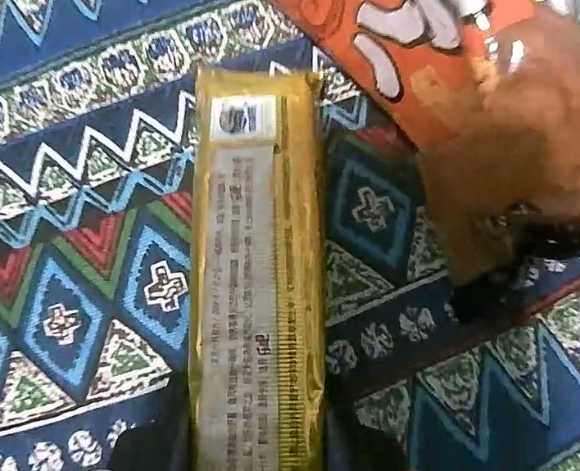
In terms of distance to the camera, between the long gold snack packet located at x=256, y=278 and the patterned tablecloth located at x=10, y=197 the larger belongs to the patterned tablecloth.
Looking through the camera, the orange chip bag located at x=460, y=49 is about 11.9 cm away.
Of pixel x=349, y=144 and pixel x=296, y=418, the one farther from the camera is pixel x=349, y=144.
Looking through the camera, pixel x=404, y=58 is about 13.8 cm away.
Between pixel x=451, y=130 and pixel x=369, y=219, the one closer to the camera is pixel x=451, y=130.
